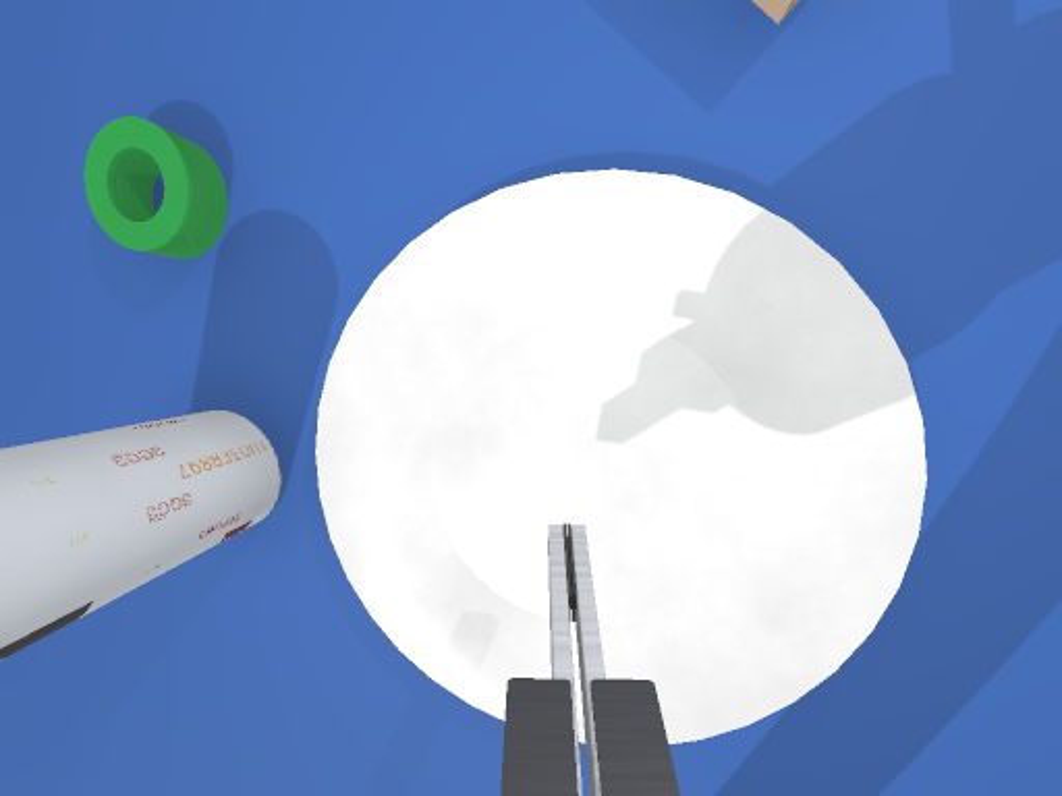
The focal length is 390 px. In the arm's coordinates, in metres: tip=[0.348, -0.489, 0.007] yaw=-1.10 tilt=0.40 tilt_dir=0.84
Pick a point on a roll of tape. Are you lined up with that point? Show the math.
Roll of tape: pixel (133, 181)
Going straight down, the gripper lands at: (573, 492)
Gap right in the picture ≈ -0.215 m
Gap up in the picture ≈ 0.146 m
Picture right, in the arm's axes = (cos(yaw), sin(yaw)) = (cos(-1.10), sin(-1.10)) = (0.454, -0.891)
Picture up, in the arm's axes = (-sin(yaw), cos(yaw)) = (0.891, 0.454)
Move = gap right · picture right + gap up · picture up = -0.215 · (0.454, -0.891) + 0.146 · (0.891, 0.454) = (0.032, 0.258) m
Goal = tip + move = (0.348, -0.489) + (0.032, 0.258) = (0.380, -0.231) m
Distance to move = √(0.032² + 0.258²) = 0.260 m
Lined up (within 0.02 m)? 0.260 ≥ 0.02, so no
